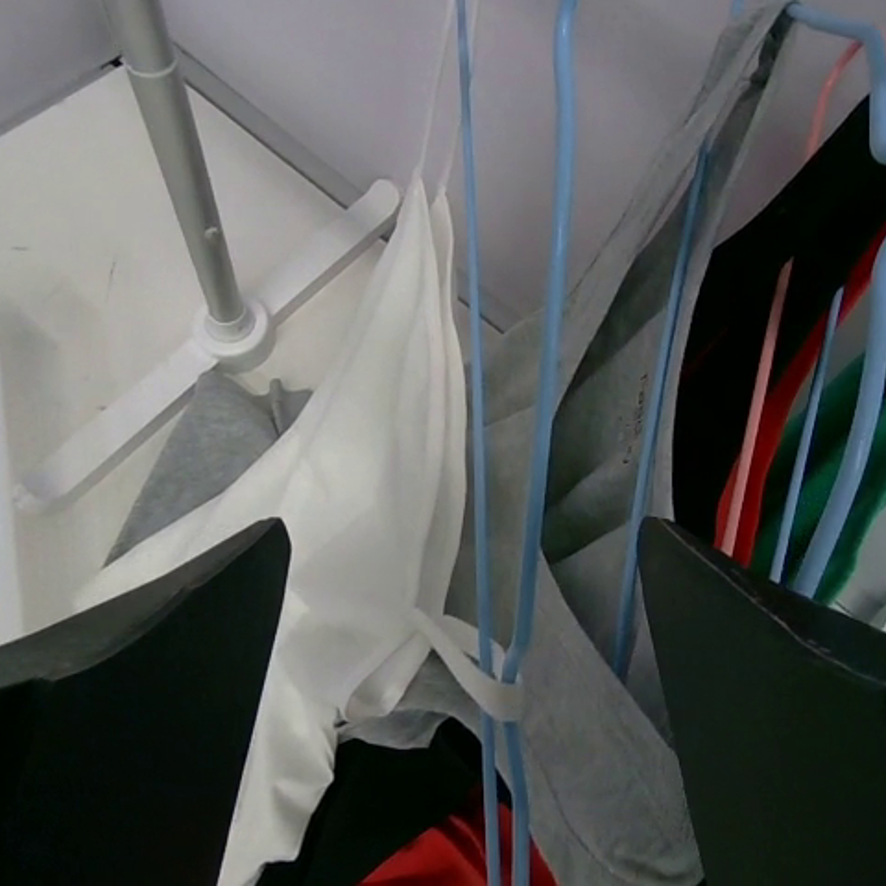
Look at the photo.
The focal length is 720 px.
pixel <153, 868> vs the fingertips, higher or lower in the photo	lower
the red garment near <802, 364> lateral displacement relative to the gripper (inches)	right by 4.8
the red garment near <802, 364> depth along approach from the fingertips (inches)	4.1
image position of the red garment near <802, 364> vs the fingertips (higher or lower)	higher
